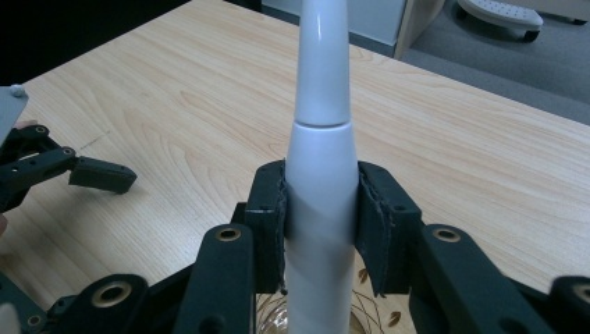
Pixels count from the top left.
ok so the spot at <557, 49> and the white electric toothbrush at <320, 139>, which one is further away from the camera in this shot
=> The spot at <557, 49>
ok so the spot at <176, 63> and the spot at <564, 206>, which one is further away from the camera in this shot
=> The spot at <176, 63>
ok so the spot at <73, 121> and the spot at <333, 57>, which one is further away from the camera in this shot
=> The spot at <73, 121>
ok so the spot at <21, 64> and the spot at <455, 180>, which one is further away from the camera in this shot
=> The spot at <21, 64>
